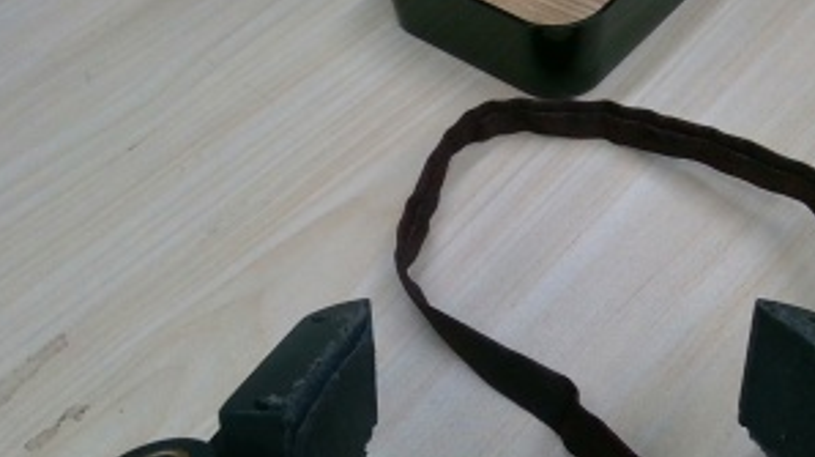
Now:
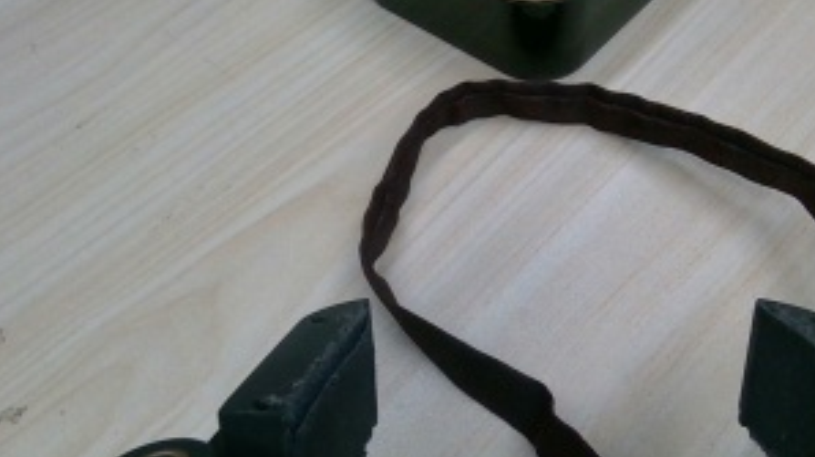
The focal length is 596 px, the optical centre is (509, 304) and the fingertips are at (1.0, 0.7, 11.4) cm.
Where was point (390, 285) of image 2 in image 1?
[422, 290]
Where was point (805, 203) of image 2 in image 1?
[812, 208]
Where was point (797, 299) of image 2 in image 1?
[802, 299]
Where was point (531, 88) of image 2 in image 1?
[552, 106]
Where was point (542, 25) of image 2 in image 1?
[561, 47]
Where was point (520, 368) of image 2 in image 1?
[547, 363]
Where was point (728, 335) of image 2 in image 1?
[742, 332]
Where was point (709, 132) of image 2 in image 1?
[720, 143]
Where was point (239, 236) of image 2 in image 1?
[280, 247]
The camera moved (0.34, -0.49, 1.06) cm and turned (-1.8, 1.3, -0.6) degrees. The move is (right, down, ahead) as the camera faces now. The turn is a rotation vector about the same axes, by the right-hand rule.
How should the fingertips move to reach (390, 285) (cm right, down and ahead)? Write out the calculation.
In image 1: (422, 290)
Lens distortion: small
Without the rotation = (422, 290) rotated by (1.8, -1.3, 0.6) degrees = (408, 270)
Disparity in x = 408 - 390 = 18 px
Pixels from centre = 408 - 509 = -101 px
Depth = (focal length * move right - pixels from centre * move ahead) / disparity = (596 * 0.34 - (-101) * 1.06) / 18 = (202.64 - (-107.06)) / 18 = 309.7 / 18 = 17.2 cm
Right of the camera = (x - centre x) * depth / focal length = (390 - 509) * 17.2 / 596 = -3.4 cm
Down from the camera = (y - centre y) * depth / focal length = (285 - 304) * 17.2 / 596 = -0.5 cm
From the fingertips = (right, down, depth) - fingertips = (-3.4, -0.5, 17.2) - (1.0, 0.7, 11.4) = (-4.4, -1.2, 5.8) cm
Between the fingers? no
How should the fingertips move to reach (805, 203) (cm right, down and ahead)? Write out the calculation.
In image 1: (812, 208)
Lens distortion: small
Without the rotation = (812, 208) rotated by (1.8, -1.3, 0.6) degrees = (798, 193)
Disparity in y = 193 - 203 = -10 px
Pixels from centre = 193 - 304 = -111 px
Depth = (focal length * move down - pixels from centre * move ahead) / disparity = (596 * (-0.49) - (-111) * 1.06) / (-10) = (-292.04 - (-117.66)) / (-10) = -174.38 / (-10) = 17.4 cm
Right of the camera = (x - centre x) * depth / focal length = (805 - 509) * 17.4 / 596 = 8.6 cm
Down from the camera = (y - centre y) * depth / focal length = (203 - 304) * 17.4 / 596 = -2.9 cm
From the fingertips = (right, down, depth) - fingertips = (8.6, -2.9, 17.4) - (1.0, 0.7, 11.4) = (7.6, -3.6, 6.0) cm
Between the fingers? no
